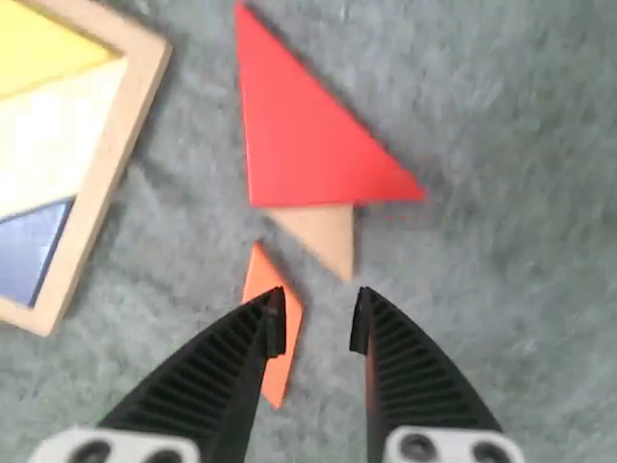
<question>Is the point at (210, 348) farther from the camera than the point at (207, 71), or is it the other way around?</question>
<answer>point at (207, 71)</answer>
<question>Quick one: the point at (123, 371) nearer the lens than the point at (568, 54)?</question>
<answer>no</answer>
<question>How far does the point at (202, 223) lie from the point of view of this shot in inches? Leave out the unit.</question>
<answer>6.9</answer>
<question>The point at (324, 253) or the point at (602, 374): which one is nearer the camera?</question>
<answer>point at (324, 253)</answer>
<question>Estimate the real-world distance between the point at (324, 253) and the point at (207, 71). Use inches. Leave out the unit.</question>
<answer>3.2</answer>
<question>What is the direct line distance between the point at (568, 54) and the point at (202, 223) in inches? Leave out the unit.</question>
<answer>6.1</answer>
